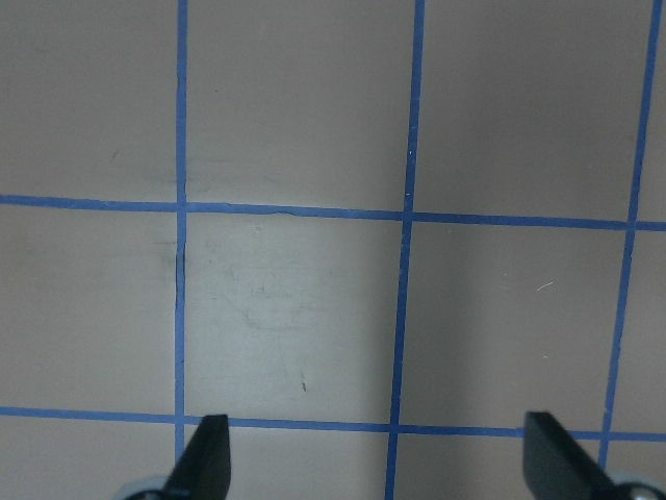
Quick one: depth of point [349, 204]?
A: 25 centimetres
B: 51 centimetres
-> B
Work out how far point [263, 452] is from the camera's viewpoint.
A: 31 centimetres
B: 162 centimetres
C: 54 centimetres
D: 94 centimetres
-> C
20 centimetres: is point [347, 31] farther than that from the camera?
A: Yes
B: No
-> A
what is distance of point [44, 232] to the camera
A: 51 centimetres
B: 27 centimetres
C: 189 centimetres
D: 98 centimetres
-> A
How far does point [88, 191] lie from the point of view of this shot?
A: 51 centimetres
B: 78 centimetres
-> A
Q: distance between point [263, 452] and point [88, 191]?
A: 84 centimetres
B: 34 centimetres
C: 22 centimetres
D: 54 centimetres
-> B
please estimate depth for point [279, 293]
A: 22 centimetres
B: 34 centimetres
C: 52 centimetres
-> C
